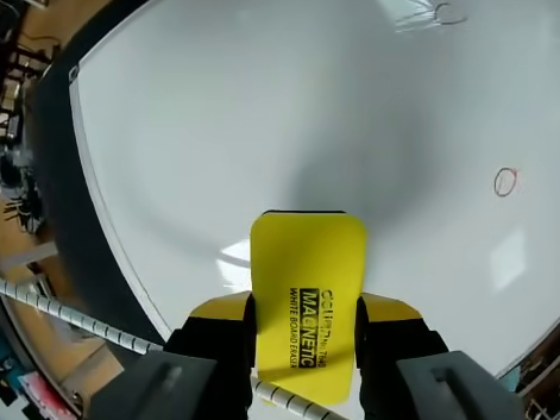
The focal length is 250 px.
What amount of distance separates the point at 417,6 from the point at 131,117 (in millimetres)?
273

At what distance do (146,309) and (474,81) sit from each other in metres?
0.37

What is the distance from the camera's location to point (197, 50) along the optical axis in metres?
0.17

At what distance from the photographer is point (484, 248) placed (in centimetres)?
16.1

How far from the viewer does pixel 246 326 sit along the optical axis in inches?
3.22

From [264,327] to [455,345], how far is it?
0.702 ft

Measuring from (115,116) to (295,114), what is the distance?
0.17 m

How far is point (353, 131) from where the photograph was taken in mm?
164

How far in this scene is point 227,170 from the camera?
0.588 ft

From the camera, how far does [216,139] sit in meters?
0.18

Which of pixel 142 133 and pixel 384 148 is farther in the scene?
pixel 142 133

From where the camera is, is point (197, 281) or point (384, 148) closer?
point (384, 148)

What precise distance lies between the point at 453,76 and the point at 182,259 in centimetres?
26.9

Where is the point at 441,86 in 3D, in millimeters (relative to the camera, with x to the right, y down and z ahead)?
(125, -95, 148)

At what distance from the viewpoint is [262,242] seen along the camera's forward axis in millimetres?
98

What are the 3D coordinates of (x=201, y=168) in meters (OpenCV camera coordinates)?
(-0.060, -0.030, 0.182)

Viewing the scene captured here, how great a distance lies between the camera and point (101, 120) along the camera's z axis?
0.622 feet

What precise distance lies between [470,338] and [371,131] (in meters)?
0.23

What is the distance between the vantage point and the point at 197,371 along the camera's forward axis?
2.06 inches

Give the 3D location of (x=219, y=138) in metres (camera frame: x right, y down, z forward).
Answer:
(-0.046, -0.052, 0.177)
